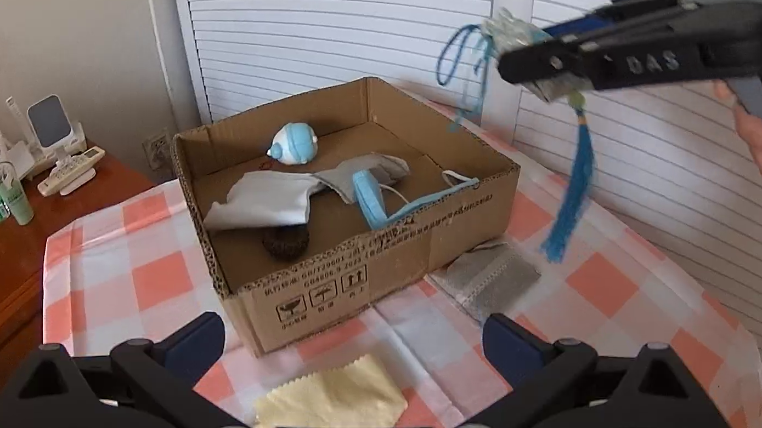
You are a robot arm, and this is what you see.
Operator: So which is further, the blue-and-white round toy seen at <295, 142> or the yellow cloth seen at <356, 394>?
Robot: blue-and-white round toy
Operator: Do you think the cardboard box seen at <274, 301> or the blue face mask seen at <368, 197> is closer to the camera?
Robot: cardboard box
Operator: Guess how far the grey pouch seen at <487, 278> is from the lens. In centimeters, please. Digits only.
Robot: 30.4
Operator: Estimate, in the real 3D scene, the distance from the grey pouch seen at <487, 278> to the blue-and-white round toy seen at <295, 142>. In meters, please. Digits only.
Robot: 0.229
